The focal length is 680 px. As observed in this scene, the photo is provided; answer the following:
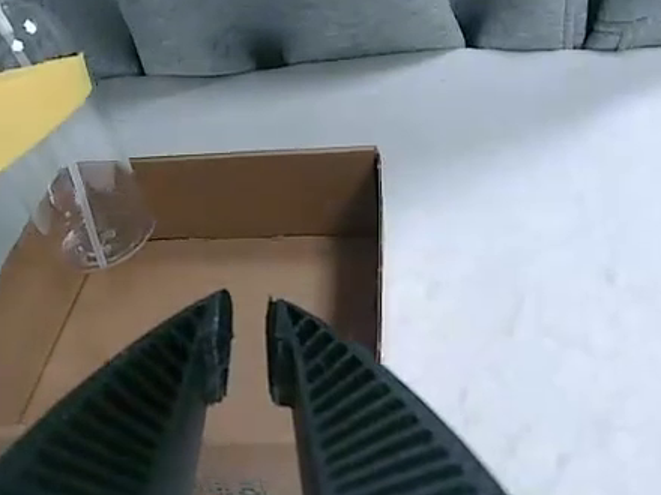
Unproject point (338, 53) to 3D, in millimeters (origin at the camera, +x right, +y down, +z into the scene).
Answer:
(5, -124, 432)

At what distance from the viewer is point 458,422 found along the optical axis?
0.905 feet

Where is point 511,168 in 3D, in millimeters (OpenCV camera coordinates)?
(103, -45, 393)

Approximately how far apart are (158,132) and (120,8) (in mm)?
105

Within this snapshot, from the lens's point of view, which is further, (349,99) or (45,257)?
(349,99)

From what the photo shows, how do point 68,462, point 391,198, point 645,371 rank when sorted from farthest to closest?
point 391,198 > point 645,371 > point 68,462

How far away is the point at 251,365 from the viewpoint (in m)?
0.303

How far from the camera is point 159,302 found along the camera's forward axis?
0.336 metres

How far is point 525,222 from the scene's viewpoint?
36.0 centimetres

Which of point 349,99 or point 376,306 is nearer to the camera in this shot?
point 376,306

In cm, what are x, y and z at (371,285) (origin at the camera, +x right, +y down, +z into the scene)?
(2.0, 1.8, 32.7)

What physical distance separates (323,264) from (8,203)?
22.9cm

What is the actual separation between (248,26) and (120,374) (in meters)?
0.332

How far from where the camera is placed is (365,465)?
9.5 centimetres

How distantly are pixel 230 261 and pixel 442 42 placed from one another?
0.652 feet

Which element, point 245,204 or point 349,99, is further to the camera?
point 349,99

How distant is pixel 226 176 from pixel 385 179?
0.118 m

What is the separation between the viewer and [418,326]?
0.315 metres

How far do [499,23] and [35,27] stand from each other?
0.942 ft

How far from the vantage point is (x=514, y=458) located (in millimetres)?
261

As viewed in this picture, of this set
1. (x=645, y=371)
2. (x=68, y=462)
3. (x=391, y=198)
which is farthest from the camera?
(x=391, y=198)

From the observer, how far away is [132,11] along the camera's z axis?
0.386 m

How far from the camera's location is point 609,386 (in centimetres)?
28.1
